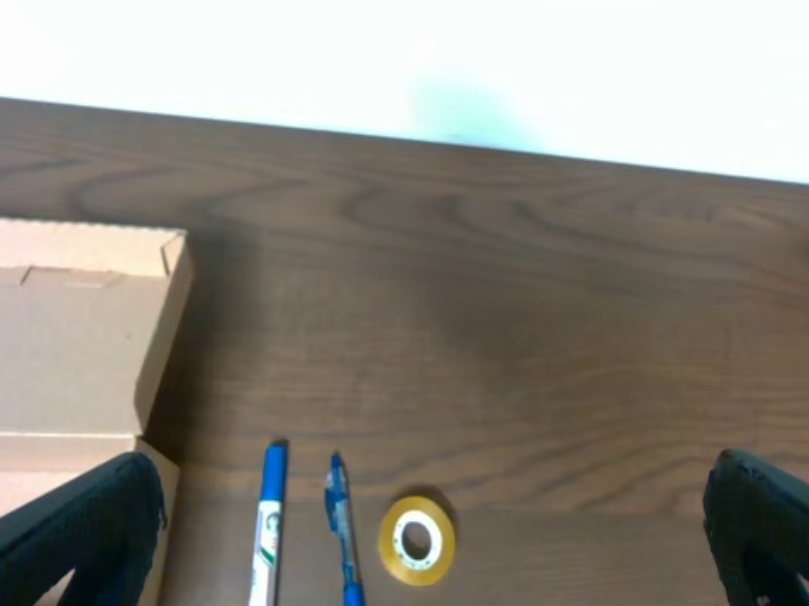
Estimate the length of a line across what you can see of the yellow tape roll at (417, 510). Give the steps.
Real size: about 5.3 cm
Edge pixels: (379, 540), (455, 540)
Apparent size = 455 - 379 = 76 px
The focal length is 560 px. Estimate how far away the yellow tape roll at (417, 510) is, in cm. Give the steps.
Depth = focal length * real size / apparent size = 560 * 5.3 / 76 = 39.1 cm
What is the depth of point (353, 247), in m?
0.51
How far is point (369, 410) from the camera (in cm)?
44.3
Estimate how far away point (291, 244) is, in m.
0.50
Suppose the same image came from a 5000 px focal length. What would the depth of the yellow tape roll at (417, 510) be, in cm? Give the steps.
Depth = focal length * real size / apparent size = 5000 * 5.3 / 76 = 348.7 cm
